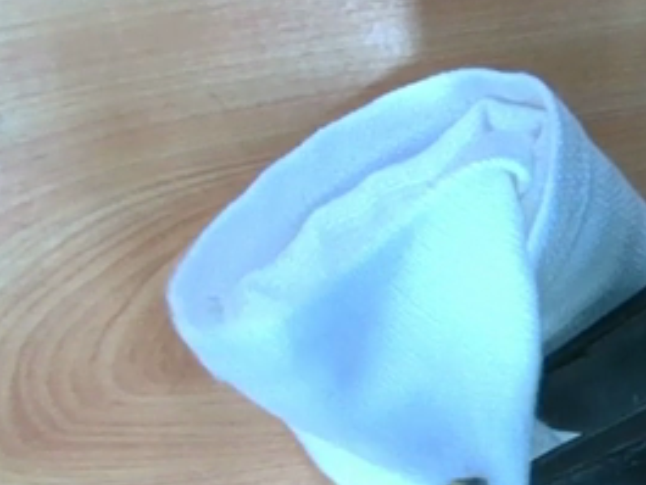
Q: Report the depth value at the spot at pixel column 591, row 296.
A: 6.9 in
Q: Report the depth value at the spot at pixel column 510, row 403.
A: 6.0 in
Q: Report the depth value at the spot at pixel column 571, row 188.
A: 6.6 in
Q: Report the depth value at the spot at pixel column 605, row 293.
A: 7.0 in
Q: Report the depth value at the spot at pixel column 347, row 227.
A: 6.5 in
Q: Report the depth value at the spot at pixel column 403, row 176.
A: 6.6 in
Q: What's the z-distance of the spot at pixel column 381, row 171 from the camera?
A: 6.7 in
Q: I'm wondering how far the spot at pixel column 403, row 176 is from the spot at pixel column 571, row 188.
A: 1.1 in
